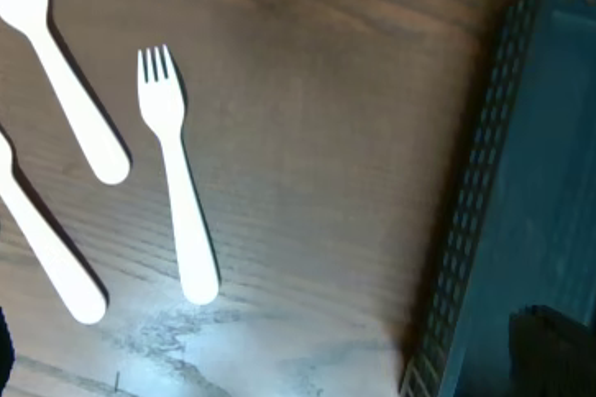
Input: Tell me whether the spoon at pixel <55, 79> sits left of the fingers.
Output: yep
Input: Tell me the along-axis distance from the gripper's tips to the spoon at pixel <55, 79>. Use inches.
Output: Roughly 9.5in.
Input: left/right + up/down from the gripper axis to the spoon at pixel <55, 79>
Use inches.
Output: Left: 4.8in, down: 1.4in.
